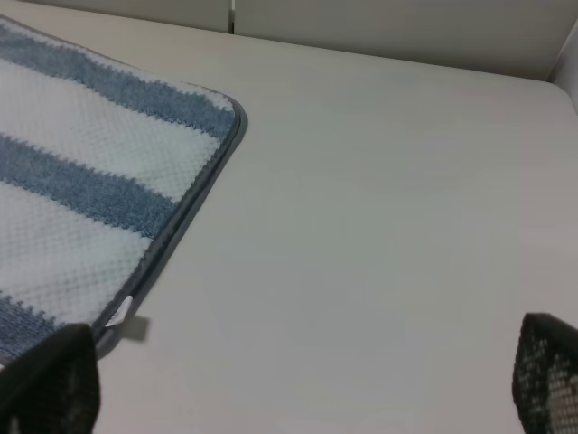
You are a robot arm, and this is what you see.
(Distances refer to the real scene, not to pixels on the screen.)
Euclidean distance the spot at (391, 337) to the spot at (135, 294): 7.7 in
more distant of the spot at (236, 287) / the spot at (113, 58): the spot at (113, 58)
the spot at (528, 53) z distance from camera: 26.6 in
Distance (the spot at (113, 58), the spot at (326, 288)): 14.1 in
estimated depth of the spot at (326, 288): 17.3 in
